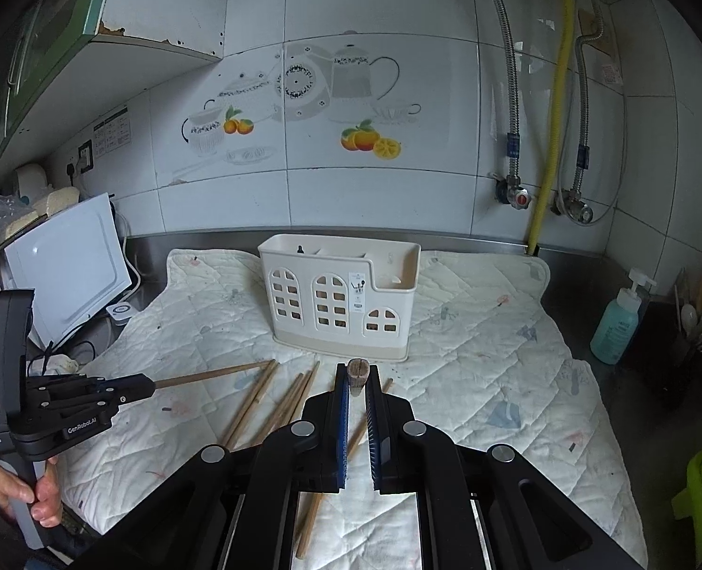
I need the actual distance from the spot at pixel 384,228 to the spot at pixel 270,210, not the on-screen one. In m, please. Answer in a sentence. The direct distance between the spot at pixel 384,228 and the spot at pixel 270,210 works out to 0.215 m.
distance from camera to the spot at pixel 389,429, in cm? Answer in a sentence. The range from the camera to the spot at pixel 389,429 is 7.9 cm.
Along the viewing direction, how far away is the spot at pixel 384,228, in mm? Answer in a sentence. From where the picture was taken, the spot at pixel 384,228 is about 508 mm away.
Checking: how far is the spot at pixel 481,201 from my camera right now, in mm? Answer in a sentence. The spot at pixel 481,201 has a depth from the camera of 455 mm.
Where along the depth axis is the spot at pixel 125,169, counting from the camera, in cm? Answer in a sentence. From the viewpoint of this photo, the spot at pixel 125,169 is 50.9 cm away.
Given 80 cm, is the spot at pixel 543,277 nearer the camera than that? yes
